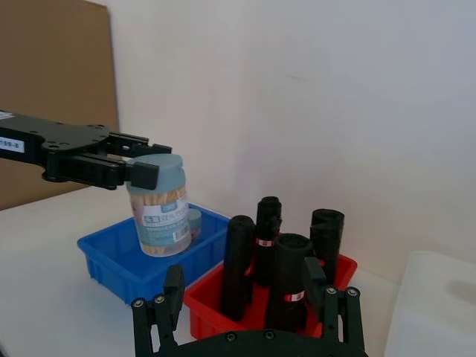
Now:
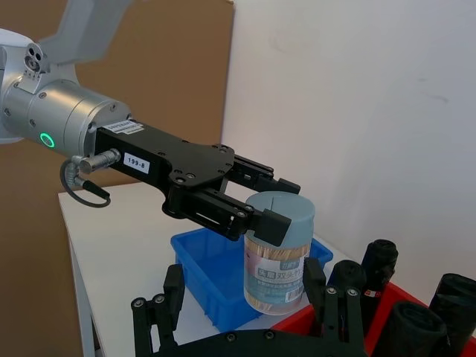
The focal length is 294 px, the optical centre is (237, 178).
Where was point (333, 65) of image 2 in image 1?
[209, 58]
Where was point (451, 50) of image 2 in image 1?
[293, 38]
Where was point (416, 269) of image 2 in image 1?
[305, 220]
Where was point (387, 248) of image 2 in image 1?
[271, 201]
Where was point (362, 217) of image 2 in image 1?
[258, 188]
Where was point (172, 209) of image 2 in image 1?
[51, 175]
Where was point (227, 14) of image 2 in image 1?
[102, 18]
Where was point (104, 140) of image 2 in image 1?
out of view
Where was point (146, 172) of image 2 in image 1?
[22, 151]
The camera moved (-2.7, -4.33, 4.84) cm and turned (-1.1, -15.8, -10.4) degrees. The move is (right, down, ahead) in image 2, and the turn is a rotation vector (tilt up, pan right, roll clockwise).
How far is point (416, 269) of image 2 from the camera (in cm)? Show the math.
Match in image 1: (305, 220)
Lens distortion: small
Corrected for the turn = (305, 220) rotated by (1.1, 15.8, 10.4) degrees = (388, 239)
Disparity in y = 239 − 269 = -30 px
Pixels from centre = 239 − 178 = 61 px
Depth = (focal length × move down − pixels from centre × move ahead) ÷ disparity = (294 × (-4.33) − 61 × 4.84) ÷ (-30) = (-1273.02 − 295.24) ÷ (-30) = -1568.26 ÷ (-30) = 52.3 cm
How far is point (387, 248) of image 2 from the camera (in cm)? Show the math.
Match in image 1: (271, 201)
Lens distortion: small
Corrected for the turn = (271, 201) rotated by (1.1, 15.8, 10.4) degrees = (353, 211)
Disparity in y = 211 − 248 = -37 px
Pixels from centre = 211 − 178 = 33 px
Depth = (focal length × move down − pixels from centre × move ahead) ÷ disparity = (294 × (-4.33) − 33 × 4.84) ÷ (-37) = (-1273.02 − 159.72) ÷ (-37) = -1432.74 ÷ (-37) = 38.7 cm
